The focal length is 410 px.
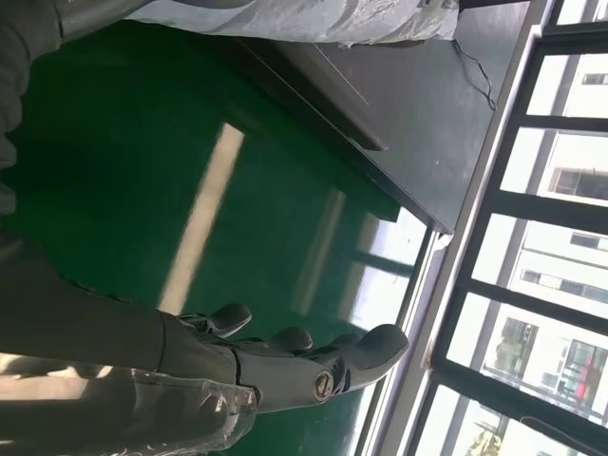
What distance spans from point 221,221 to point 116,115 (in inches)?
5.19

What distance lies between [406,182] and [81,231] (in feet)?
1.270

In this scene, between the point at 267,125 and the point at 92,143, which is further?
the point at 267,125

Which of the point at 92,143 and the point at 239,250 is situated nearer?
the point at 92,143

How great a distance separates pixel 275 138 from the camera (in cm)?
40.7

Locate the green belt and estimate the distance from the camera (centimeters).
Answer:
[180,171], 33.3 centimeters

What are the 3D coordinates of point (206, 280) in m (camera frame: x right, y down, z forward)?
(-0.091, 0.049, 0.380)

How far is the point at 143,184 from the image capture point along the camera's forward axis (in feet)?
1.019

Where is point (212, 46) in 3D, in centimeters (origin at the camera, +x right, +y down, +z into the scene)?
(-7.3, -14.5, 32.5)

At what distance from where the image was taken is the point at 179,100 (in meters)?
0.318

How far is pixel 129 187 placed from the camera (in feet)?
0.992

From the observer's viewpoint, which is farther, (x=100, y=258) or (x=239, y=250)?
(x=239, y=250)

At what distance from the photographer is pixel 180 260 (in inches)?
13.82

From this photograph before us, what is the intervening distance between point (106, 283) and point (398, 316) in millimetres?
544

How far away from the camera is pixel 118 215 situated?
11.83 inches

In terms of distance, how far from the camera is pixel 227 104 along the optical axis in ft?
1.165

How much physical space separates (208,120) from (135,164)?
75mm

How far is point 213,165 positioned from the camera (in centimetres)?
35.7
